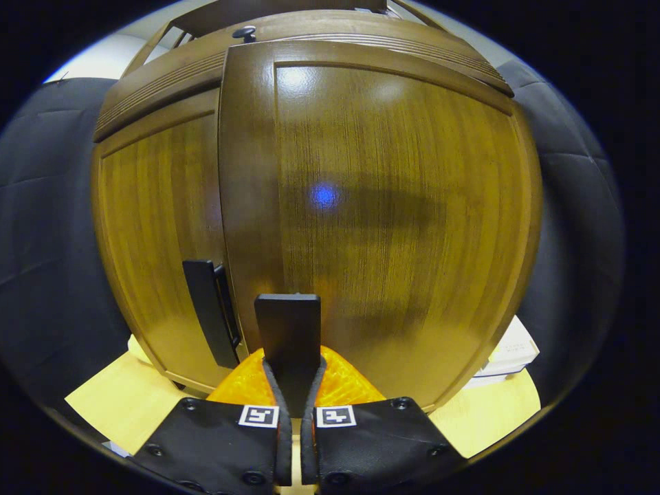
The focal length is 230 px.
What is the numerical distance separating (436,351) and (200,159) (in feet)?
1.060

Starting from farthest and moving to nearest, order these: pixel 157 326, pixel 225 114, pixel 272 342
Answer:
pixel 157 326
pixel 225 114
pixel 272 342

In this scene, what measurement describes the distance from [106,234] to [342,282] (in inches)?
11.69

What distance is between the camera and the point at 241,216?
0.156 m

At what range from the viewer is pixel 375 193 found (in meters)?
0.158

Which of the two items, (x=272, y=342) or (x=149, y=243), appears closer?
(x=272, y=342)

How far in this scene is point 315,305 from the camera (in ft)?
0.362

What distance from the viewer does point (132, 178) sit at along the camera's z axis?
0.500 feet

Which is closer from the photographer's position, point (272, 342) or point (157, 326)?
point (272, 342)

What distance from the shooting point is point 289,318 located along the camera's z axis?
0.354 feet

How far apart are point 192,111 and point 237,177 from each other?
96mm

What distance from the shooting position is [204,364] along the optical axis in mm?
233

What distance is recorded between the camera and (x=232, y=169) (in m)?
0.146

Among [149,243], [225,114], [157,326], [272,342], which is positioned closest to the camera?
[272,342]

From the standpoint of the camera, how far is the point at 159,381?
12.67 inches

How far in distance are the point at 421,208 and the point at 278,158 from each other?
11.7 cm

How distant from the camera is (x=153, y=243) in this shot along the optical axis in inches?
6.70

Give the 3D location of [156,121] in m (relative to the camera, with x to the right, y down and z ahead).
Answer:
(-0.165, -0.150, 0.133)

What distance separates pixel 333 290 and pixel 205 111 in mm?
211

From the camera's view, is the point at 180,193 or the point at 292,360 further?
the point at 180,193

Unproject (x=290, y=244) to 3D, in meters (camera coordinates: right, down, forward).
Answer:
(-0.030, -0.003, 0.169)

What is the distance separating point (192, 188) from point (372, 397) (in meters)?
0.202

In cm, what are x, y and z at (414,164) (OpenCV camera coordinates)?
(6.5, -7.0, 14.8)
